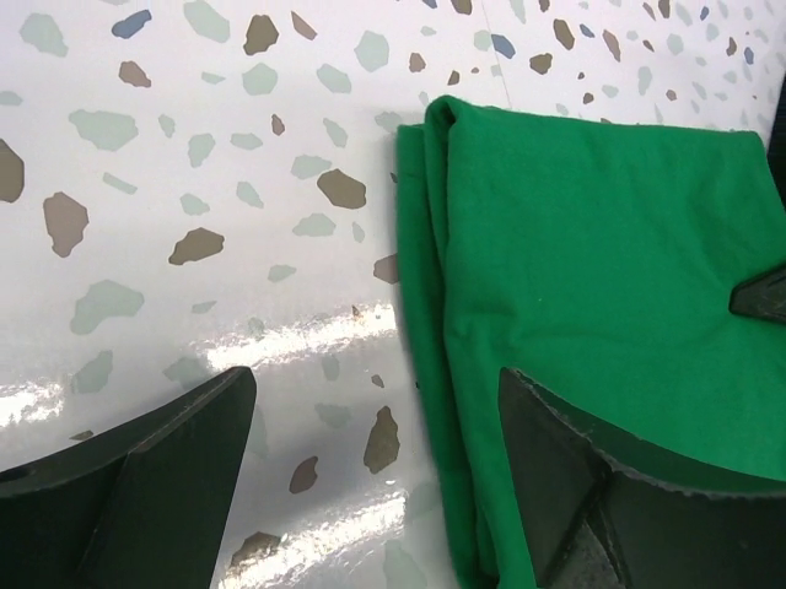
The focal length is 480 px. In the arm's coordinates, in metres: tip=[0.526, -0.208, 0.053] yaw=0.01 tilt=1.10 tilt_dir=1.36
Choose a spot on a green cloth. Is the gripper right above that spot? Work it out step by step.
Green cloth: pixel (574, 252)
Going straight down, the gripper lands at: (337, 382)
Error right in the picture ~ 0.105 m
Error up in the picture ~ 0.060 m
Picture right, in the arm's axes = (cos(yaw), sin(yaw)) = (cos(0.01), sin(0.01)) = (1.000, 0.010)
Picture up, in the arm's axes = (-sin(yaw), cos(yaw)) = (-0.010, 1.000)
Move = error right * picture right + error up * picture up = 0.105 * (1.000, 0.010) + 0.060 * (-0.010, 1.000) = (0.104, 0.061) m
Target = tip + move = (0.526, -0.208) + (0.104, 0.061) = (0.630, -0.147) m
Length of the move = sqrt(0.104**2 + 0.061**2) = 0.121 m
Lined up (within 0.02 m)? 0.121 >= 0.02, so no
